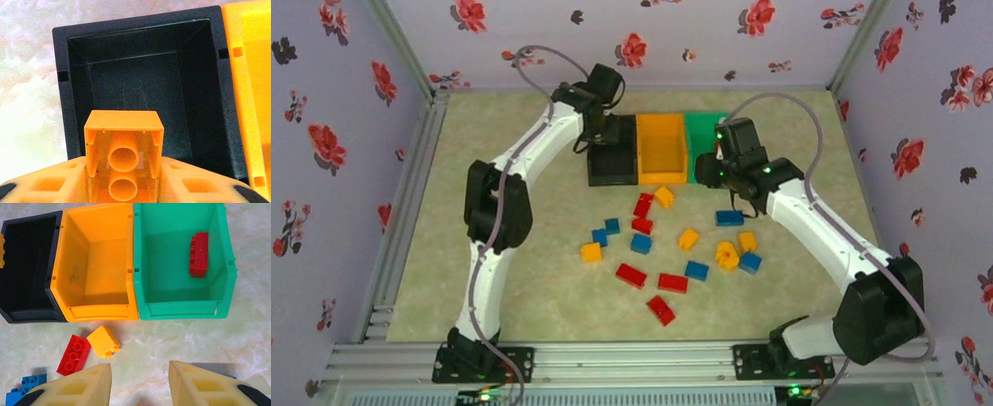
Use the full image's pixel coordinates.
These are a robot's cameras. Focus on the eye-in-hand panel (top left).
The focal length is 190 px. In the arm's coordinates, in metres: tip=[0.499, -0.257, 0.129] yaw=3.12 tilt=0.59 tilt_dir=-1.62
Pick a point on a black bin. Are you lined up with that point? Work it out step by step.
Black bin: at (62, 91)
Where the gripper would land: (123, 153)
Error right in the picture: about -0.042 m
Error up in the picture: about 0.034 m
Picture right, in the arm's axes = (cos(yaw), sin(yaw)) = (cos(3.12), sin(3.12)) = (-1.000, 0.022)
Picture up, in the arm's axes = (-sin(yaw), cos(yaw)) = (-0.022, -1.000)
Move = error right * picture right + error up * picture up = -0.042 * (-1.000, 0.022) + 0.034 * (-0.022, -1.000) = (0.041, -0.035) m
New position = tip + move = (0.499, -0.257) + (0.041, -0.035) = (0.540, -0.292) m
Length of the move = sqrt(0.041^2 + (-0.035)^2) = 0.054 m
Lined up (within 0.02 m)? 0.054 >= 0.02, so no
